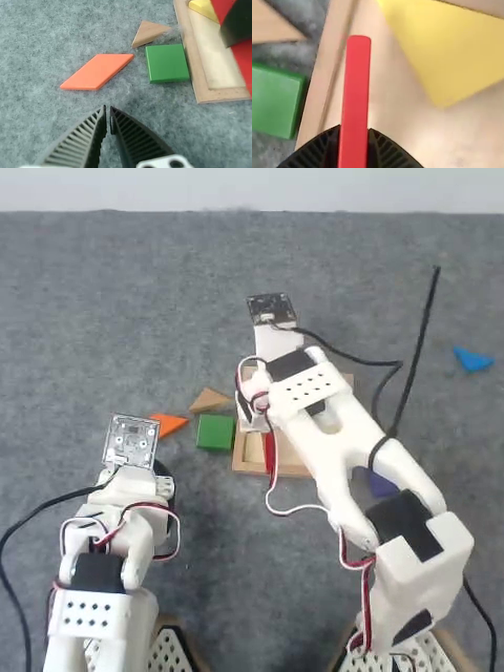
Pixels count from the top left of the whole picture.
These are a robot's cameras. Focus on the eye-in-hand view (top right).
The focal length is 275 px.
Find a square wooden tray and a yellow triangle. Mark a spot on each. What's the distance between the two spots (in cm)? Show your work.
Square wooden tray: pixel (330, 50), depth ≈ 14.3 cm
Yellow triangle: pixel (458, 48), depth ≈ 13.1 cm
Difference across the image ≈ 6.2 cm
Depth difference = 14.3 − 13.1 = 1.2 cm
Straight-line distance = √(difference across the image² + depth difference²) = √(6.2² + 1.2²) = 6.3 cm
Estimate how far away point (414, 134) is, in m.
0.155
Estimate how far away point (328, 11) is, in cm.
14.0
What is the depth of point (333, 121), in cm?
15.9
